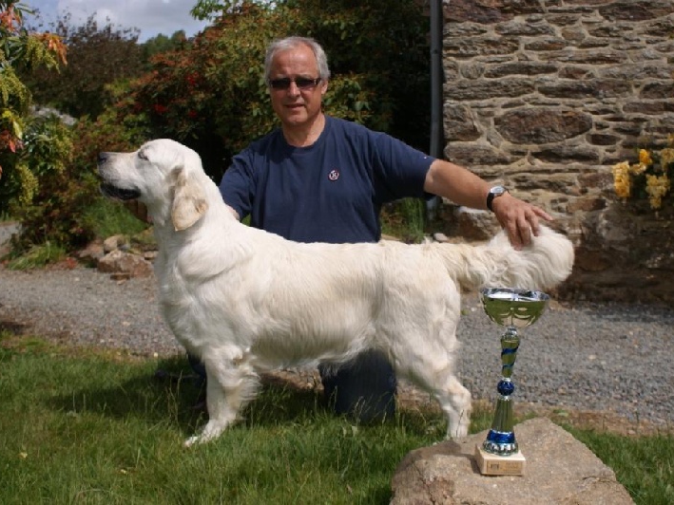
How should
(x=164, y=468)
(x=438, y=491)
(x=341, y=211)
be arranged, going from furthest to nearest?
(x=341, y=211) → (x=164, y=468) → (x=438, y=491)

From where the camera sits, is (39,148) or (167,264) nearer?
(167,264)

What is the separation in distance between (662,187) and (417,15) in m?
4.48

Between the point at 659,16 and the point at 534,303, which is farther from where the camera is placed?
the point at 659,16

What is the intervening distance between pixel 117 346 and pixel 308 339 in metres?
2.70

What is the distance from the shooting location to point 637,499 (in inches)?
118

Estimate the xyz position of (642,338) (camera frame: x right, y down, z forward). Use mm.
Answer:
(2464, 695, 5885)

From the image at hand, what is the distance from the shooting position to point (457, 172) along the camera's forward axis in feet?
12.6

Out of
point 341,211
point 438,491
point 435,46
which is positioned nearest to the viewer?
point 438,491

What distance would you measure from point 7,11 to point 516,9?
453 cm

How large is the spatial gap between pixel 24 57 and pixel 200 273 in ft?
8.39

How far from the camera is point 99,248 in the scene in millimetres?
9399

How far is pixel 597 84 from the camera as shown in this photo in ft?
22.9

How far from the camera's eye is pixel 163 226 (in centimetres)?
364

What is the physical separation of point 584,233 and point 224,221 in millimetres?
4465

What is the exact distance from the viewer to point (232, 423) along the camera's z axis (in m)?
3.75

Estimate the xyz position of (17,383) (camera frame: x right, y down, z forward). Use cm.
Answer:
(-192, 79, 447)

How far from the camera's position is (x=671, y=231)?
6.86 metres

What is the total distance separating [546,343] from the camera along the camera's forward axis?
5.78 meters

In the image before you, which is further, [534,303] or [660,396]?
[660,396]

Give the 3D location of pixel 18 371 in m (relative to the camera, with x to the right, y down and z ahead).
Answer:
(-2.02, 0.76, 4.71)

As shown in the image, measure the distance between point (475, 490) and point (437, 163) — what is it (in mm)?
1960

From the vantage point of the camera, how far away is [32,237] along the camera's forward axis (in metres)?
9.76
